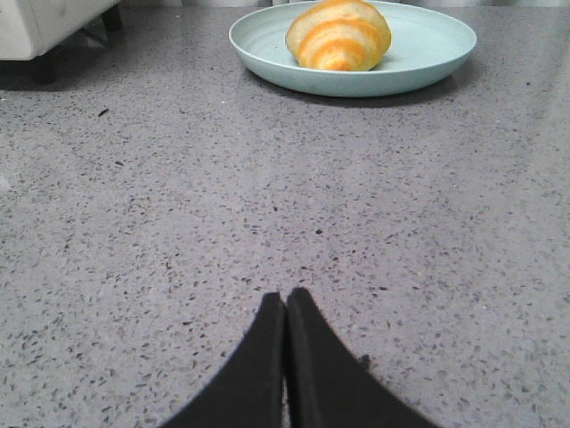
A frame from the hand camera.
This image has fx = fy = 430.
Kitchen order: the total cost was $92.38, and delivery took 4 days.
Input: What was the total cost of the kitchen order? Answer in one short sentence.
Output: The total cost was $92.38.
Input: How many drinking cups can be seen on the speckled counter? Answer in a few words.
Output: None are visible
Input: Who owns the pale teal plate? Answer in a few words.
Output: Can't tell from the photo
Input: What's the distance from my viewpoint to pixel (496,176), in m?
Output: 0.243 metres.
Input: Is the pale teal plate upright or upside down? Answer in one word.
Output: Upright
